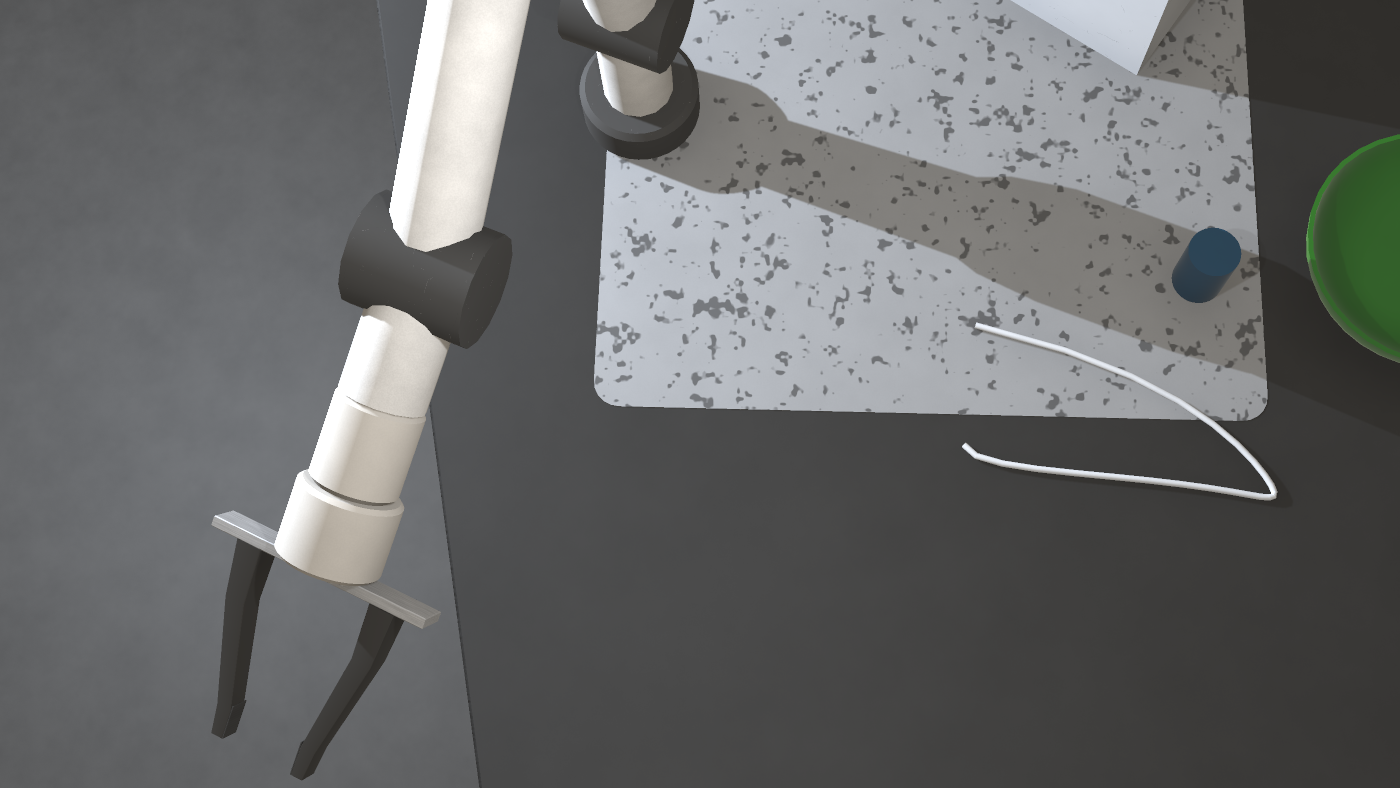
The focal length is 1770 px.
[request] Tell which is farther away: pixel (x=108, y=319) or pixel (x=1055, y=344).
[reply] Pixel (x=108, y=319).
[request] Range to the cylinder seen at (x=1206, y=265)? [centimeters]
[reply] 109.6 cm.
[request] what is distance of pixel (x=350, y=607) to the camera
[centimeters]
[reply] 203.4 cm.
